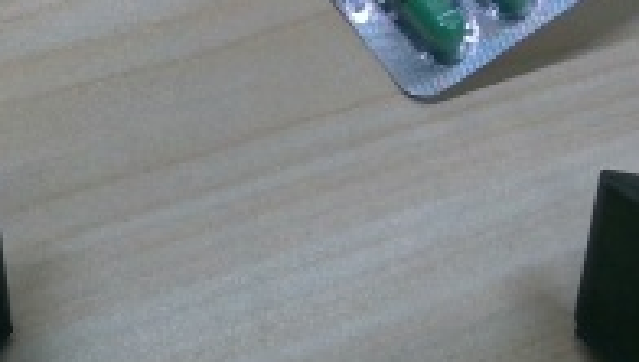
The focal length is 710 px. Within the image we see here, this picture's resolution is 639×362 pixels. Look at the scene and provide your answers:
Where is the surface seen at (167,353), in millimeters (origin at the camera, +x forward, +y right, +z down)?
(95, -21, 24)

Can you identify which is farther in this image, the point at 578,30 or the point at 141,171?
the point at 578,30

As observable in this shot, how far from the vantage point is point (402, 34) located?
122 mm

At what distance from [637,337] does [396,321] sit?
3.1 cm

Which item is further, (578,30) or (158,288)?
(578,30)

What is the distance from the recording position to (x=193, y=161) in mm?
110

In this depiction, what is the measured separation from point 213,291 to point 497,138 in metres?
0.05

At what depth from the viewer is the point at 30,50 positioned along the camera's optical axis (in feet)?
0.38

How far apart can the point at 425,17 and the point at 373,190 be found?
0.099 ft

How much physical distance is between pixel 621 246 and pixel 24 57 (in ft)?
0.31

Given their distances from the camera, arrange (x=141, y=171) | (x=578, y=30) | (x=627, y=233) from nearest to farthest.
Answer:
1. (x=627, y=233)
2. (x=141, y=171)
3. (x=578, y=30)

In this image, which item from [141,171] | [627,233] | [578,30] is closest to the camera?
[627,233]

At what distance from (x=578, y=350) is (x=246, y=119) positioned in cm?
5.9

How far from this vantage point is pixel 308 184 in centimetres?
11.0

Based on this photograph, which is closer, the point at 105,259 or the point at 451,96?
the point at 105,259

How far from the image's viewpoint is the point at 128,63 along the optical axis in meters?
0.12

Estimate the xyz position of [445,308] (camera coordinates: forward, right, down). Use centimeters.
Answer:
(10.4, 1.7, 1.8)

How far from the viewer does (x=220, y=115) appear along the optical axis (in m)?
0.11

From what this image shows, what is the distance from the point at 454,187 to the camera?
113mm

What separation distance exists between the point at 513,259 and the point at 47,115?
0.08 meters

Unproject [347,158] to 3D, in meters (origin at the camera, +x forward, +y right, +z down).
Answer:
(0.113, 0.004, -0.004)

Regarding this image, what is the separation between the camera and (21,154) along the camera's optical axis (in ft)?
0.35

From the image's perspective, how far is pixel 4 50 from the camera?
0.377ft
